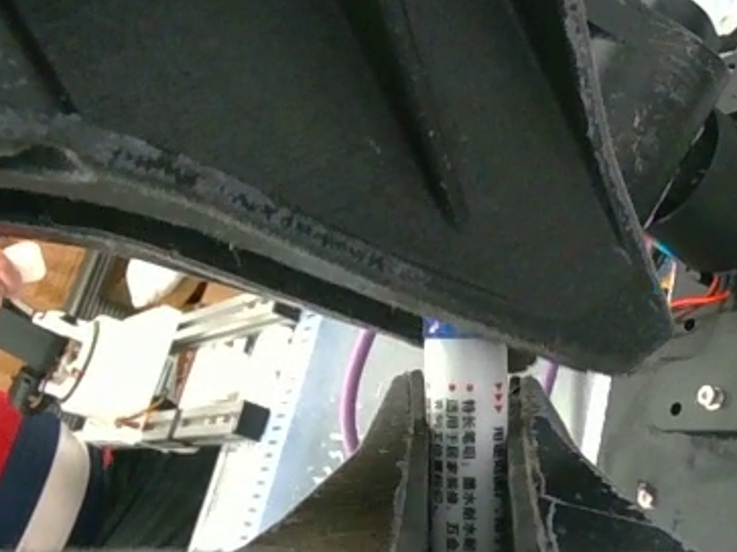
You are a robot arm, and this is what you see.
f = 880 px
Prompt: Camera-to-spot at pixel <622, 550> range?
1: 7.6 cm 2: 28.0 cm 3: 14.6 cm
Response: 1

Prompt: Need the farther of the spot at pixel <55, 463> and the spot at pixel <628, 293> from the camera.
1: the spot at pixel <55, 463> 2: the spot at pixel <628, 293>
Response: 1

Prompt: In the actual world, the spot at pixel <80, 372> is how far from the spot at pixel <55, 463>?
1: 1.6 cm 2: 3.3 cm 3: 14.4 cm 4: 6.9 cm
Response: 3

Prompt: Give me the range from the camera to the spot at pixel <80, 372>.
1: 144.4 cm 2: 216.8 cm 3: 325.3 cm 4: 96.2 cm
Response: 4

